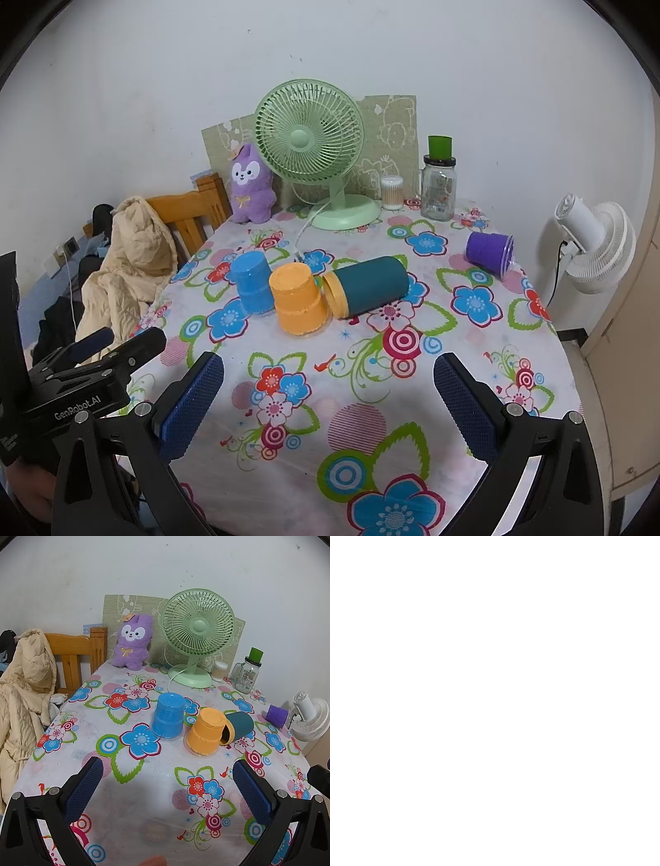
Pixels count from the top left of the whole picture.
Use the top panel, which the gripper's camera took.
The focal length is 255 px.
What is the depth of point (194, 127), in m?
0.583
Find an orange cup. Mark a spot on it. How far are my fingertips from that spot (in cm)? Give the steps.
Where the fingertips would meet: pixel (330, 351), depth ≈ 12.9 cm
Orange cup: pixel (299, 300), depth ≈ 29.6 cm
Forward = object depth − fingertip depth = 29.6 − 12.9 = 16.7 cm
Right of the fingertips ≈ -3.4 cm
Down from the fingertips ≈ -1.5 cm
Total distance = √(forward² + right² + down²) = √(16.7² + (-3.4)² + (-1.5)²) = 17.1 cm
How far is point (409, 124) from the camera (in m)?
0.518
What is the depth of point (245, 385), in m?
0.281
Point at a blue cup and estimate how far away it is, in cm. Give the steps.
Pixel: (254, 284)
Edge pixels: (241, 254), (266, 312)
Size in pixels = √((266 − 241)² + (312 − 254)²) = 63 px
True size ≈ 9.1 cm
Depth = focal length × true size ÷ size in pixels = 255 × 9.1 ÷ 63 = 36.8 cm
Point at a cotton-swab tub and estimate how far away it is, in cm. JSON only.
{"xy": [392, 193], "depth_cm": 57.0}
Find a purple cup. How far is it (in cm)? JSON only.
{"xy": [492, 253], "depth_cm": 33.9}
